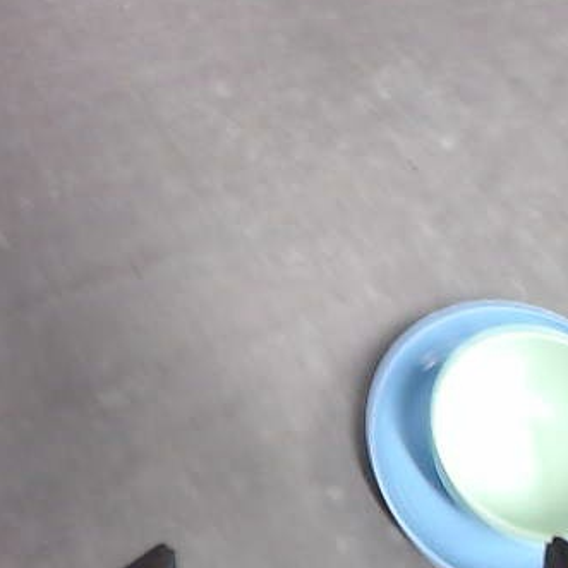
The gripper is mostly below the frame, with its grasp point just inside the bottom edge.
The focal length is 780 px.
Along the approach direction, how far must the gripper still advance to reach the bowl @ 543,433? 36.8 centimetres
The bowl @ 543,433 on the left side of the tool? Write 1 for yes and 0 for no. 0
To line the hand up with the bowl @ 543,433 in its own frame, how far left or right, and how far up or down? 11.9 centimetres to the right / 14.6 centimetres down
